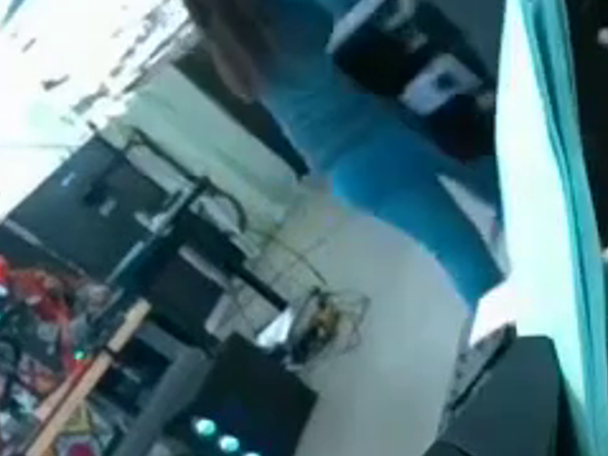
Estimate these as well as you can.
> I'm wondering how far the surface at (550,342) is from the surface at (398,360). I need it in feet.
approx. 10.6 feet
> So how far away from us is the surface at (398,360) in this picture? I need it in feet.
approx. 10.7 feet
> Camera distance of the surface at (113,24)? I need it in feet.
approx. 15.9 feet
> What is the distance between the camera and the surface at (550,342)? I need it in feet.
approx. 0.3 feet
